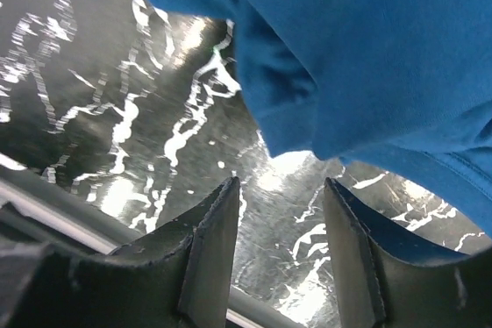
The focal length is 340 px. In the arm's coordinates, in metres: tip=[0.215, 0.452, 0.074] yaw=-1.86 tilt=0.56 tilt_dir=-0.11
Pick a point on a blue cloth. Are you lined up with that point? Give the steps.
Blue cloth: pixel (398, 49)
Where the gripper would land: (289, 153)
Offset right in the picture: about 0.046 m
Offset up in the picture: about 0.057 m
Picture right, in the arm's axes = (cos(yaw), sin(yaw)) = (cos(-1.86), sin(-1.86)) = (-0.285, -0.958)
Picture up, in the arm's axes = (-sin(yaw), cos(yaw)) = (0.958, -0.285)
Move = offset right * picture right + offset up * picture up = 0.046 * (-0.285, -0.958) + 0.057 * (0.958, -0.285) = (0.041, -0.060) m
New position = tip + move = (0.215, 0.452) + (0.041, -0.060) = (0.256, 0.392) m
Length of the move = sqrt(0.041^2 + (-0.060)^2) = 0.073 m
Lined up (within 0.02 m)? 0.073 >= 0.02, so no
